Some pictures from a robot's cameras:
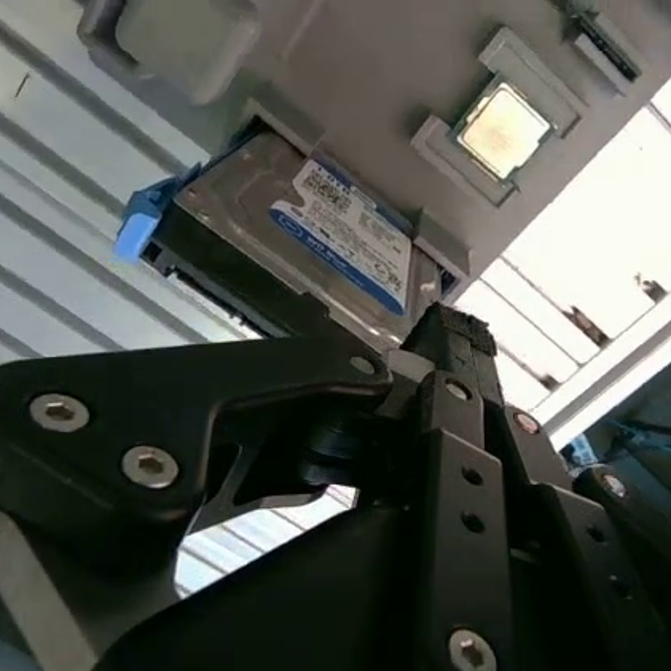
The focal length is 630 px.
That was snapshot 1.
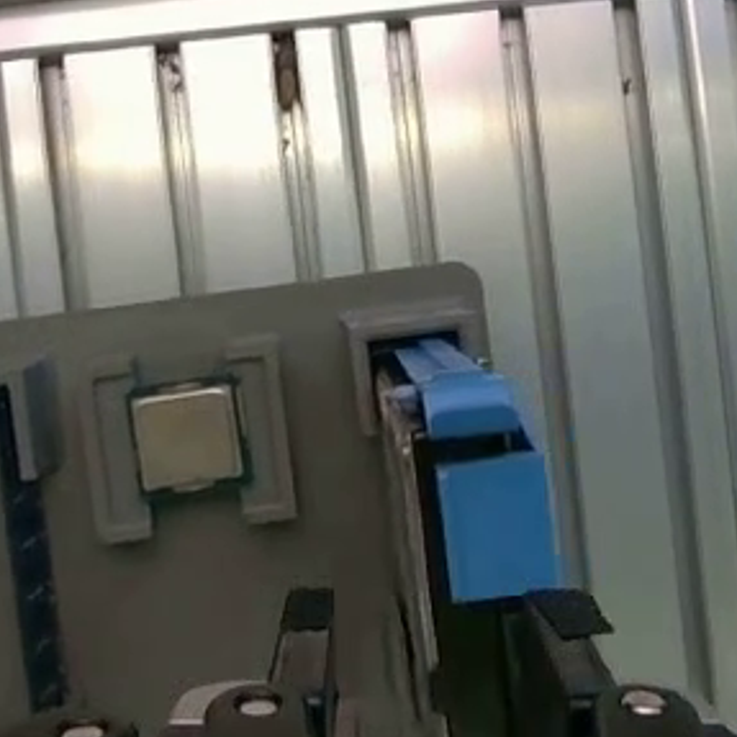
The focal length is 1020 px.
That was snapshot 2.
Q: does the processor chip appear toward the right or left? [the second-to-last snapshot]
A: right
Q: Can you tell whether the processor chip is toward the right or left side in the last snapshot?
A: left
